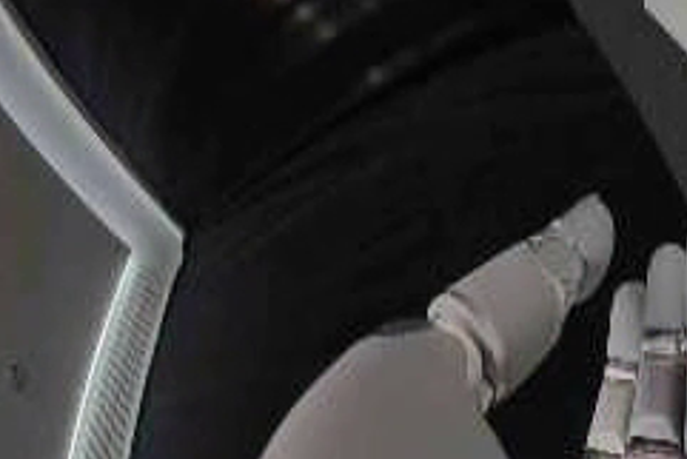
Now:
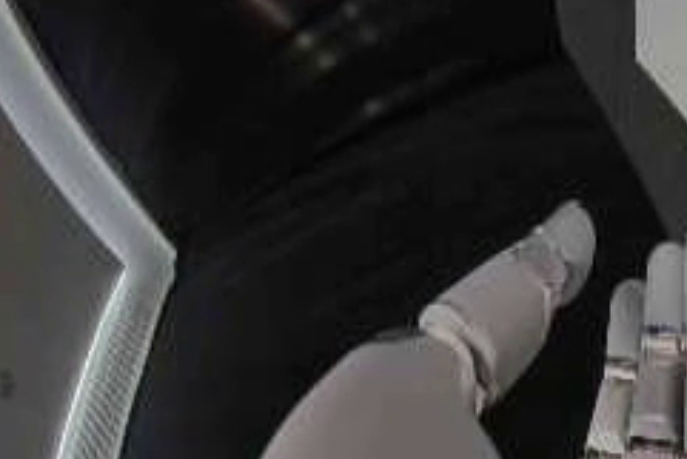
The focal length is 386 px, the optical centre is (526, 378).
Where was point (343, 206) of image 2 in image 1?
[348, 177]
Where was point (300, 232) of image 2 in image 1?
[306, 206]
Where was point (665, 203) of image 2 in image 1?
[677, 159]
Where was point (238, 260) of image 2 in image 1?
[244, 239]
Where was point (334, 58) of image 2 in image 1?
[335, 28]
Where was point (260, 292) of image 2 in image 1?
[268, 268]
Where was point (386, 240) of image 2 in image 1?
[392, 209]
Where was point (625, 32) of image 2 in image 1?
out of view
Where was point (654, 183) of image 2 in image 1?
[664, 137]
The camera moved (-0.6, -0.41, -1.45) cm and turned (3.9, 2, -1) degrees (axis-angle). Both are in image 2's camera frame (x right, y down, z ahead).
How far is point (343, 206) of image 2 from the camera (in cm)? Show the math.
Same point in image 1: (348, 177)
Lens distortion: too large to triangulate
Depth by eye ≈ 112.8 cm
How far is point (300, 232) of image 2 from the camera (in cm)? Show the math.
Same point in image 1: (306, 206)
Lens distortion: too large to triangulate
Depth by eye ≈ 114.0 cm
